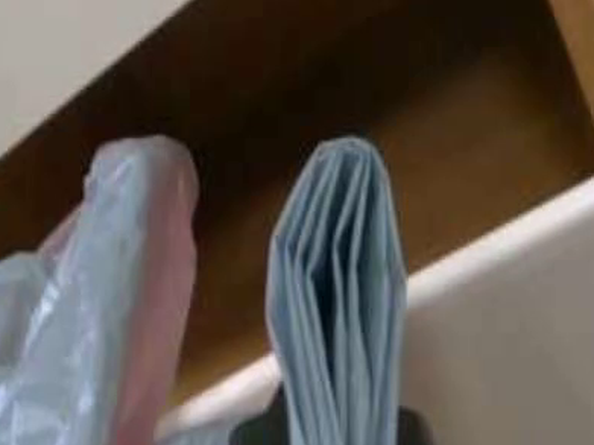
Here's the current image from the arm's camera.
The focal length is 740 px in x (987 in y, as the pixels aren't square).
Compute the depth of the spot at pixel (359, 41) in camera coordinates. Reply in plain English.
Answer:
Seen from the camera, the spot at pixel (359, 41) lies at a depth of 615 millimetres.
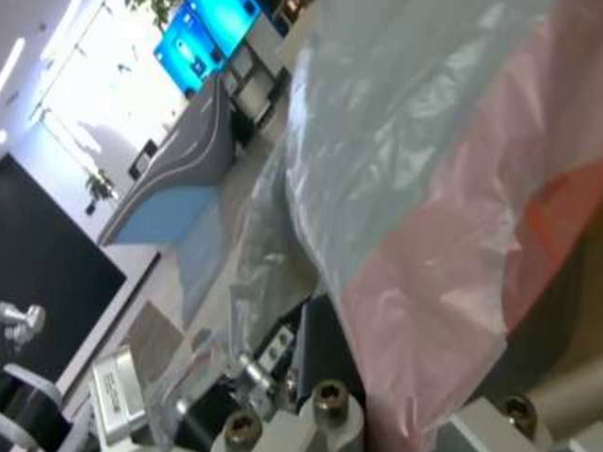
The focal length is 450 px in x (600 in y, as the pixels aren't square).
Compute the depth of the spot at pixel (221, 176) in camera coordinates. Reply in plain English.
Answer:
Seen from the camera, the spot at pixel (221, 176) lies at a depth of 5501 millimetres.
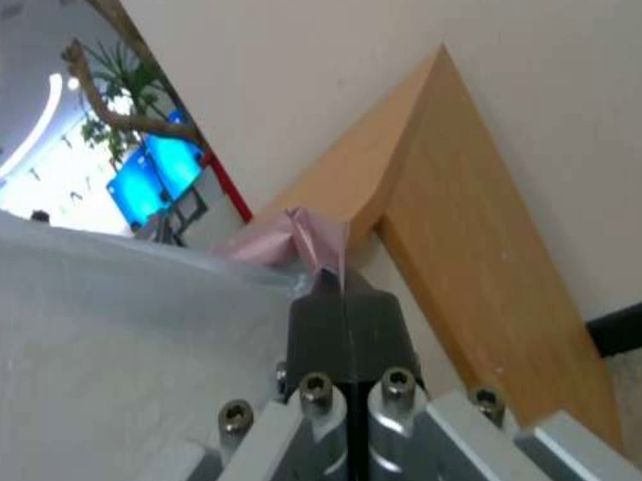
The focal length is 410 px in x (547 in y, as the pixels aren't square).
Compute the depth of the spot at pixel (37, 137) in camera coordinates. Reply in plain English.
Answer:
Seen from the camera, the spot at pixel (37, 137) lies at a depth of 4952 millimetres.
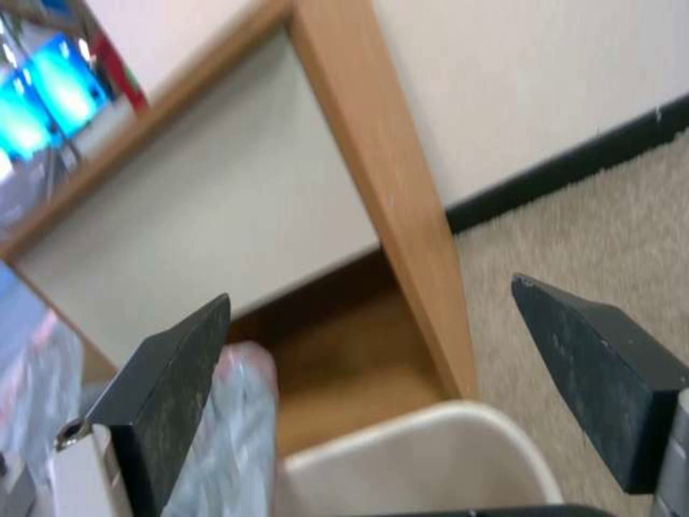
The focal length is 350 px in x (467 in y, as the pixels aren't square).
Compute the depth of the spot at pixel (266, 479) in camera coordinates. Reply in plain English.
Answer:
Seen from the camera, the spot at pixel (266, 479) lies at a depth of 202 millimetres.
